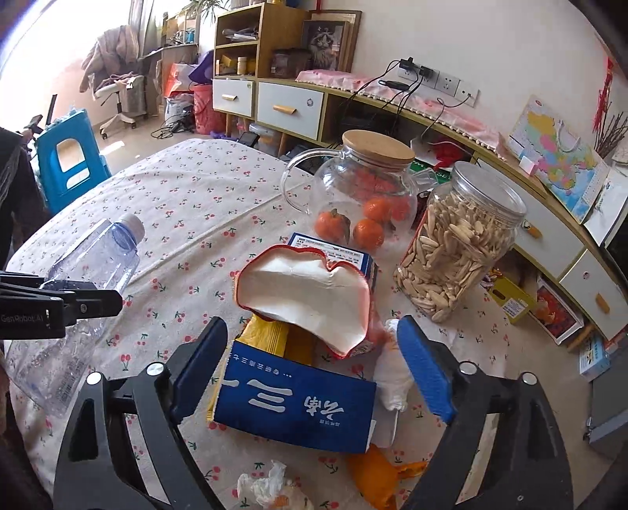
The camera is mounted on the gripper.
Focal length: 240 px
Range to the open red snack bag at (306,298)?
5.7 inches

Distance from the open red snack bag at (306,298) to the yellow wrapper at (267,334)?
2.7 inches

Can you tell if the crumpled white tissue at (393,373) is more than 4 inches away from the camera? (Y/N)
Y

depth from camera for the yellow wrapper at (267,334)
7.5 inches

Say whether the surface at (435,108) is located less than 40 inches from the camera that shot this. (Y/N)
Y

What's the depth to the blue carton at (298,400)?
5.2 inches

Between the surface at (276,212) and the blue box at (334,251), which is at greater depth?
the surface at (276,212)

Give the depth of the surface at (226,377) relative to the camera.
5.0 inches

